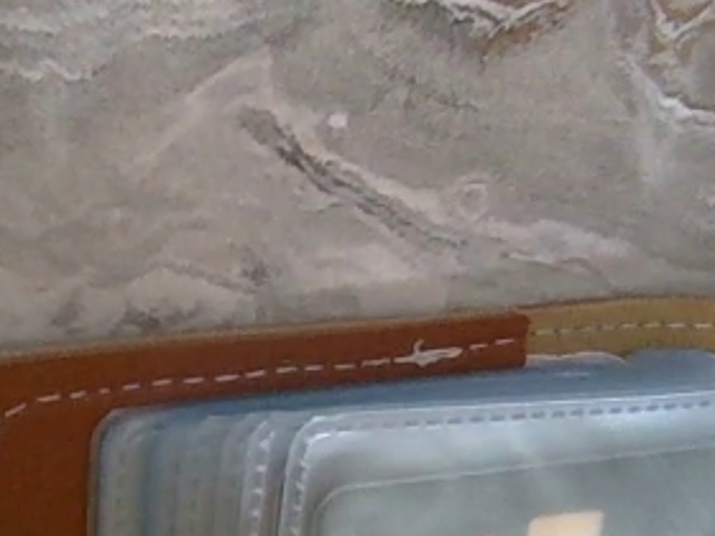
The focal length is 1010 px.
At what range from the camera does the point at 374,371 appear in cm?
9.2

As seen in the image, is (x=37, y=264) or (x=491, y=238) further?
(x=491, y=238)

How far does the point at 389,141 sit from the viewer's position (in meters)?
0.092

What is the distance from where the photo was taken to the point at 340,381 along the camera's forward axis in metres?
0.090

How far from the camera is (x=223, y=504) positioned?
0.264 feet

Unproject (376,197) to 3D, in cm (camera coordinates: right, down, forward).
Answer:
(0.2, -0.6, 9.3)

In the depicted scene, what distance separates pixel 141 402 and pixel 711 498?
0.058 metres

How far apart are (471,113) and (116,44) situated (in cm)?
3.5

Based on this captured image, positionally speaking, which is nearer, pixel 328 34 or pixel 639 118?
pixel 328 34

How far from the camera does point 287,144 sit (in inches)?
3.41

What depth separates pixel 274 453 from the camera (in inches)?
3.17

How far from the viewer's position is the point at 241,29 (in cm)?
8.2

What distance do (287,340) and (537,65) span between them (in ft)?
0.116

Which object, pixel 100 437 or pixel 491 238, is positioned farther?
pixel 491 238

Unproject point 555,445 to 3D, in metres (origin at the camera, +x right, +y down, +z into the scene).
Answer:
(0.018, 0.016, 0.093)

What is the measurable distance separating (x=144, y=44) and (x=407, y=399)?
0.037 metres

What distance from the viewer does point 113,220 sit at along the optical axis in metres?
0.080

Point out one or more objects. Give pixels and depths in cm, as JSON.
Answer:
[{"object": "brown cover", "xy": [19, 514], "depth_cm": 7.7}]
